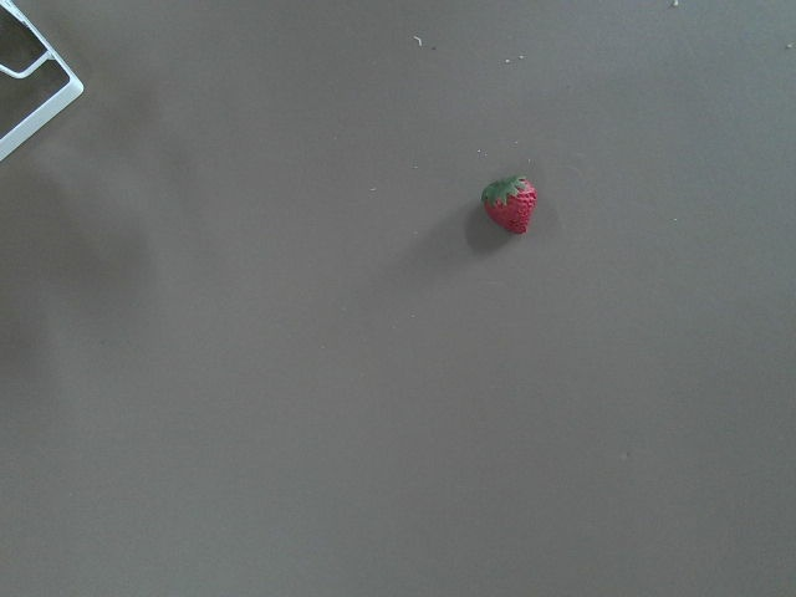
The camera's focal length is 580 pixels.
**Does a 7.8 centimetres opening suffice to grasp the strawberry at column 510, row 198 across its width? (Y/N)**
Y

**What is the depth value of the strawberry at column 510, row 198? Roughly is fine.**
0.35 metres

